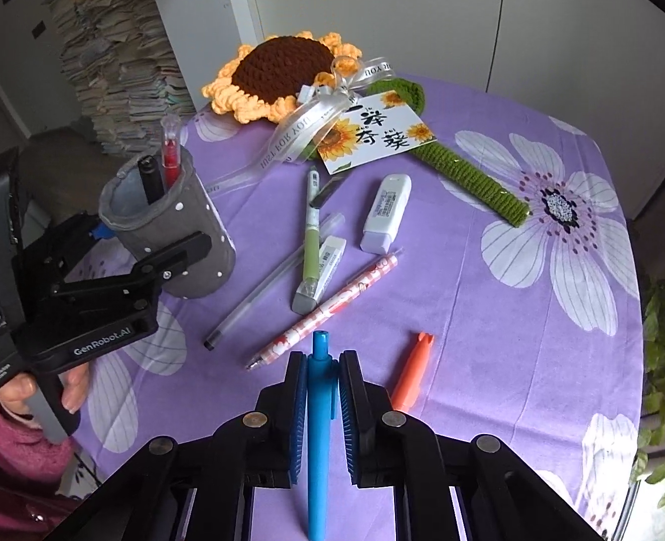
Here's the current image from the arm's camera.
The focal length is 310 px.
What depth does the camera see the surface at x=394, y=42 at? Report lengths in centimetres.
51.5 cm.
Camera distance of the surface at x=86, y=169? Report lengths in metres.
1.283 m.
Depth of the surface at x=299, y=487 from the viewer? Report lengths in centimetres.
15.6 cm.
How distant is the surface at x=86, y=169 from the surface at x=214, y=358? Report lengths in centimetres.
182.3 cm.
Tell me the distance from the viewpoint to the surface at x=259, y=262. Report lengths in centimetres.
24.0 cm.
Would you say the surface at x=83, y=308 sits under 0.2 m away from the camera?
Yes.
